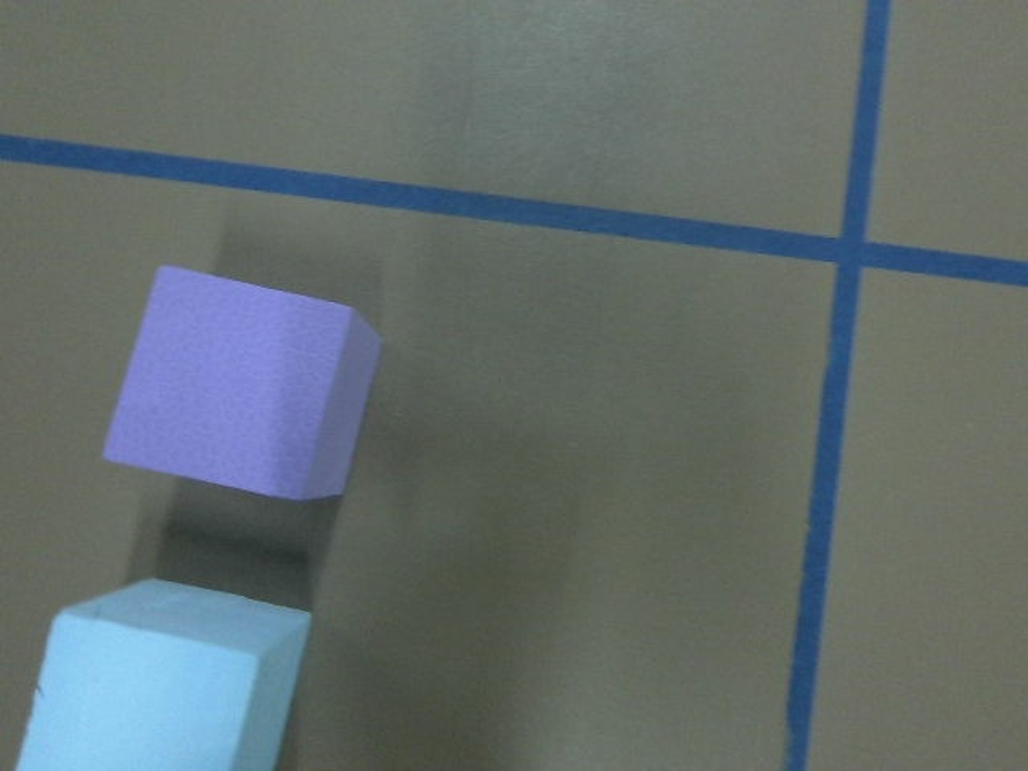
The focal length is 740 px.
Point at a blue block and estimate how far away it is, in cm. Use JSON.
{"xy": [163, 683], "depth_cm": 21.2}
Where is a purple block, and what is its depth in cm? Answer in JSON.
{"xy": [243, 384], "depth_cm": 22.0}
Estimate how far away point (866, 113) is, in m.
0.29
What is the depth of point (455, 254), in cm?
28.7
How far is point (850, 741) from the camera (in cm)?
27.3
